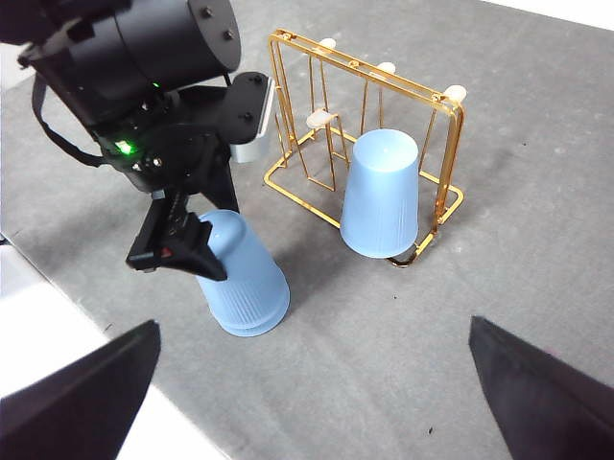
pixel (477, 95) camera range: 613 mm
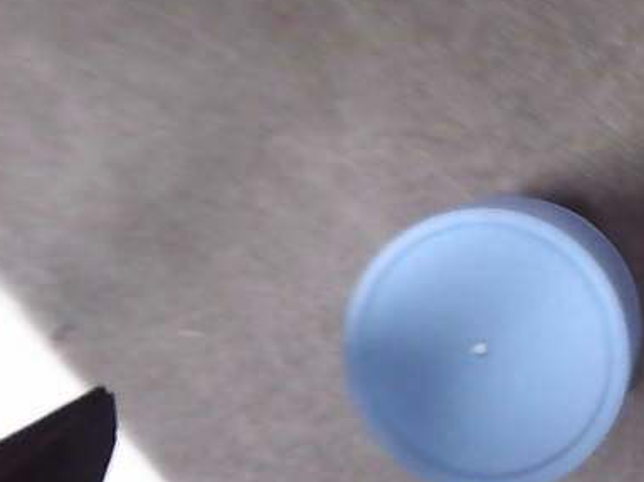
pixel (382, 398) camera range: 149 mm
